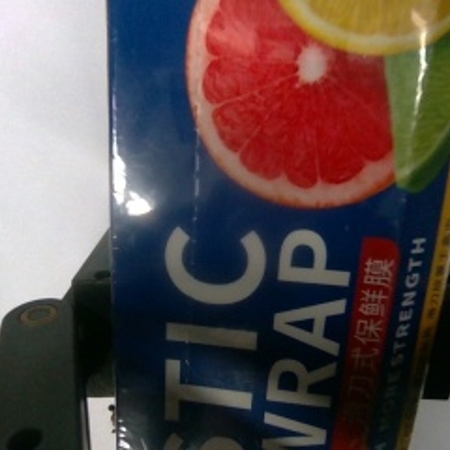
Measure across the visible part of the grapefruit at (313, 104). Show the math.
Physical span ≈ 2.8 cm
Opposite edges: (192, 104), (387, 104)
Apparent span = 387 − 192 = 195 px
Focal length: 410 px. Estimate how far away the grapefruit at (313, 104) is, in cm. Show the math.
Distance from the camera = focal length × physical span ÷ apparent span = 410 × 2.8 ÷ 195 = 5.9 cm
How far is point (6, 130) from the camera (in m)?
0.12
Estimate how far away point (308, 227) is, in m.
0.06
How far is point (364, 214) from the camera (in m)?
0.06
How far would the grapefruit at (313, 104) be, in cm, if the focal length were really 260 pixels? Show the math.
Distance from the camera = focal length × physical span ÷ apparent span = 260 × 2.8 ÷ 195 = 3.7 cm
